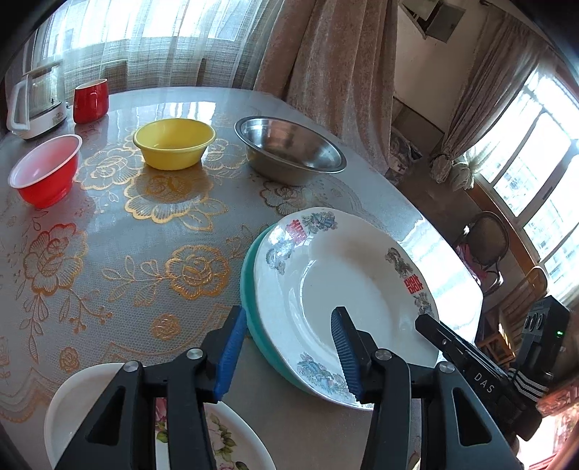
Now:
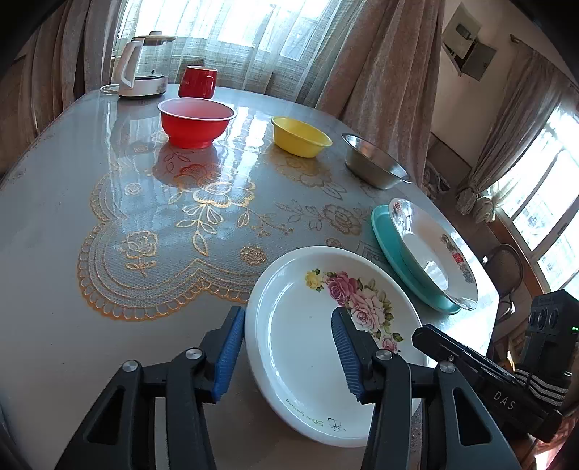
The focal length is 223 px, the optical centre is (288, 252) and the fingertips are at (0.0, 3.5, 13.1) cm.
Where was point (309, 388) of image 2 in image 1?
out of view
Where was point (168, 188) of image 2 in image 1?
[18, 276]
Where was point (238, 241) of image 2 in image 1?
[57, 342]
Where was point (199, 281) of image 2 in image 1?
[36, 390]
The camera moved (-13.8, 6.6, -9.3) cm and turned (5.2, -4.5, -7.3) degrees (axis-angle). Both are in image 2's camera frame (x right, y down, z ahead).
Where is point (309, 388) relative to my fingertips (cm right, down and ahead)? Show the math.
Match in image 1: out of view, so can't triangulate
Estimated depth ≈ 12.5 cm
Right of the camera ≈ 1.4 cm
Down from the camera ≈ 8.8 cm
Offset = (right, down, depth) - fingertips = (1.4, 8.8, 12.5) - (0.0, 3.5, 13.1) = (1.4, 5.3, -0.6) cm
Is that point where the fingertips would close? no
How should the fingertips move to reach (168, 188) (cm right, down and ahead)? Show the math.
Match in image 1: (18, 276)
Lens distortion: too large to triangulate
Estimated depth ≈ 19.9 cm
Right of the camera ≈ -12.3 cm
Down from the camera ≈ -6.5 cm
Offset = (right, down, depth) - fingertips = (-12.3, -6.5, 19.9) - (0.0, 3.5, 13.1) = (-12.3, -10.0, 6.8) cm
Is that point where the fingertips would close? no
